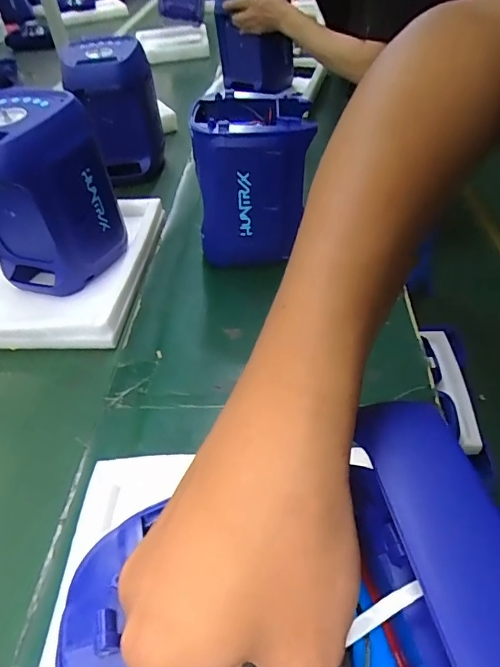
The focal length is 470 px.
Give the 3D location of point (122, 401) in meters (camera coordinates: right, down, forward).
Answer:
(-0.159, 0.085, 0.590)

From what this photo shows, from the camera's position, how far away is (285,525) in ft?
0.490

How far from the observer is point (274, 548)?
14.9cm

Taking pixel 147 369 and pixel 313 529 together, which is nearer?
pixel 313 529

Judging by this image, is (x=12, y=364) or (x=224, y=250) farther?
(x=224, y=250)

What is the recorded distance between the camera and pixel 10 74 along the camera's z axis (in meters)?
1.900

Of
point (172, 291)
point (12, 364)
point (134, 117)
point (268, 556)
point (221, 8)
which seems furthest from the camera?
point (221, 8)

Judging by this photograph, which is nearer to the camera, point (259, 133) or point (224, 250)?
point (259, 133)

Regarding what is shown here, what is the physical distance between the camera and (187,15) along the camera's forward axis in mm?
2034

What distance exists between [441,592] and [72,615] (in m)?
0.149

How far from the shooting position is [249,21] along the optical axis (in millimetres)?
1313

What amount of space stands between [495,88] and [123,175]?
3.035ft

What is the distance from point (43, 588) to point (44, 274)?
18.96 inches

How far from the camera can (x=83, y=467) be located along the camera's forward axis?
20.24 inches

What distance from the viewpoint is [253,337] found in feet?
2.122

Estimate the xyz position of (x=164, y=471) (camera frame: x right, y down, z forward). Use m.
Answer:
(-0.086, 0.140, 0.478)

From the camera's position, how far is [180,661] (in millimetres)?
149

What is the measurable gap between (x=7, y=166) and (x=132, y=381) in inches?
12.35

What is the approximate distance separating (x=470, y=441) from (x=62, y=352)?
2.787 feet

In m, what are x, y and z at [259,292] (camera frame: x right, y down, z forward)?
(0.014, -0.063, 0.734)

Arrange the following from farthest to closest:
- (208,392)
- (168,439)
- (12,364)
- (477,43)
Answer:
(12,364) → (208,392) → (168,439) → (477,43)

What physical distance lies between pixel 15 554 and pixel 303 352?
1.547 feet

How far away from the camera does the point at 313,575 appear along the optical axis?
0.150 m
